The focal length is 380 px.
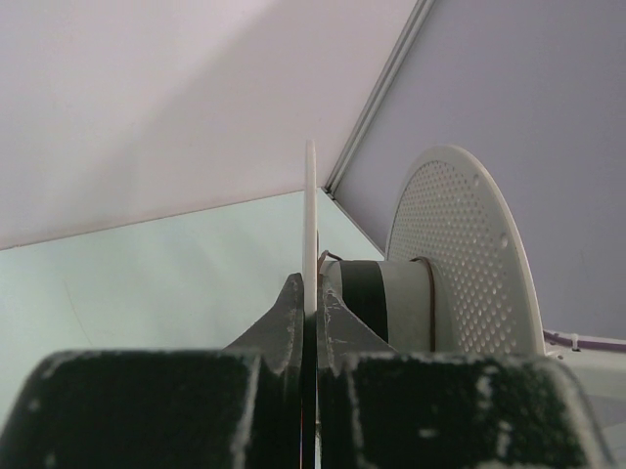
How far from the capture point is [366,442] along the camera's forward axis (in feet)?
0.100

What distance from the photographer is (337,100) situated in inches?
35.32

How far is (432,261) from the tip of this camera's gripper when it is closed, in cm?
6.8

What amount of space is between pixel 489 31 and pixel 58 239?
2.992ft

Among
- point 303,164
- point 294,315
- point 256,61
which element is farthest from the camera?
point 303,164

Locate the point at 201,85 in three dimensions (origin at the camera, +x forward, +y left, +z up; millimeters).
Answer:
(646, 194, 258)

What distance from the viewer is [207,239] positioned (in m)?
0.804

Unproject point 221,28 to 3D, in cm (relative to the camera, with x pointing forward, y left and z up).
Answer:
(59.6, 14.9, 32.8)

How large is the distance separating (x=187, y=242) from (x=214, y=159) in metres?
0.179

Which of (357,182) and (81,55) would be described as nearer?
(81,55)

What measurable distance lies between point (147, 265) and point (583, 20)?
0.884 m

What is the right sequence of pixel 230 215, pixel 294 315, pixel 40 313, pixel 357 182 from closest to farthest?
pixel 294 315 → pixel 40 313 → pixel 230 215 → pixel 357 182

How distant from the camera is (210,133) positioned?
0.732 m

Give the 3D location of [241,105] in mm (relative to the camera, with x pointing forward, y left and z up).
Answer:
(728, 144, 253)

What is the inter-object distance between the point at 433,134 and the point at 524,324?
853 mm

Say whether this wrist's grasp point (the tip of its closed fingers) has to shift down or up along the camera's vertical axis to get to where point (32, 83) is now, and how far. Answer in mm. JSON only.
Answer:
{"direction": "up", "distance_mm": 217}

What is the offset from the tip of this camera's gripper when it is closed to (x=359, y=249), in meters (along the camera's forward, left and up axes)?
(0.828, -0.112, -0.014)

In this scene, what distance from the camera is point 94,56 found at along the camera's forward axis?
0.513 metres

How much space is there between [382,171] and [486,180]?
2.968ft

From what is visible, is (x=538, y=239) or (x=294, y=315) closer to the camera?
(x=294, y=315)

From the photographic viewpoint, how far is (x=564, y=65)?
2.248 feet

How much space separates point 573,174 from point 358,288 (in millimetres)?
731

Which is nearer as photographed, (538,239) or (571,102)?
(571,102)

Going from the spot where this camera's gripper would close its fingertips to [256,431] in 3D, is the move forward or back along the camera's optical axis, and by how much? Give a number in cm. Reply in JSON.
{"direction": "back", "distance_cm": 10.9}

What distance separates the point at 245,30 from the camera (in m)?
0.623

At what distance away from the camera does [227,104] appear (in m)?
0.706

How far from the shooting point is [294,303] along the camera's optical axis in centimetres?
11.1
